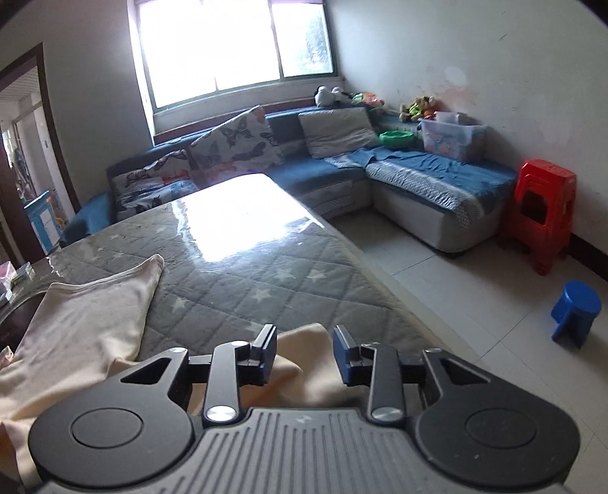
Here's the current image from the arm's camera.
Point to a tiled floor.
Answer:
[455, 289]
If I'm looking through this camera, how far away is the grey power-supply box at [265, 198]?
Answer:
I can't answer that: there isn't a grey power-supply box in the photo.
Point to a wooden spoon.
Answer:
I can't tell, because I don't see any wooden spoon.
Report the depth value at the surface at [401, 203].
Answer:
I'd say 5.1 ft.
